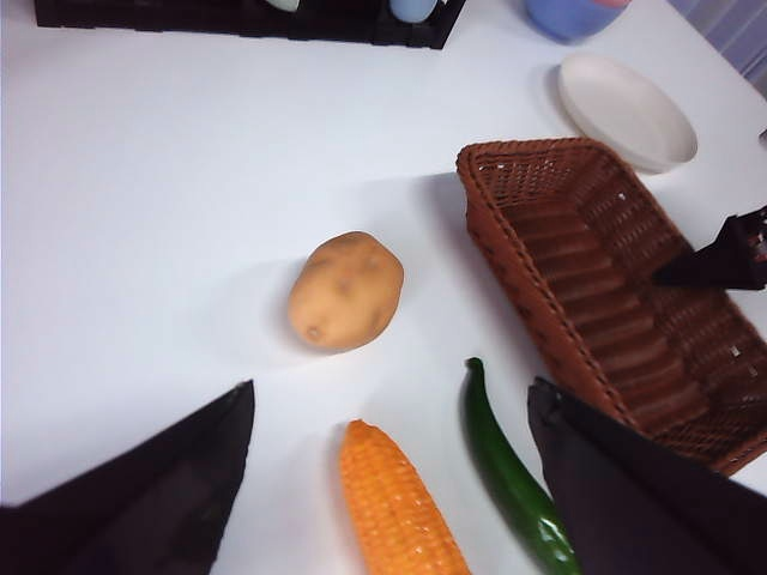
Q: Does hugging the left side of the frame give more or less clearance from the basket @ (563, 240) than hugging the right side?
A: More.
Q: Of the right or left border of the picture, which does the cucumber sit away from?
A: Left.
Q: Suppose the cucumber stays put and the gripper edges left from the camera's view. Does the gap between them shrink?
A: No.
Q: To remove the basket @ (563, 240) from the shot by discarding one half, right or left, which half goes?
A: Right.
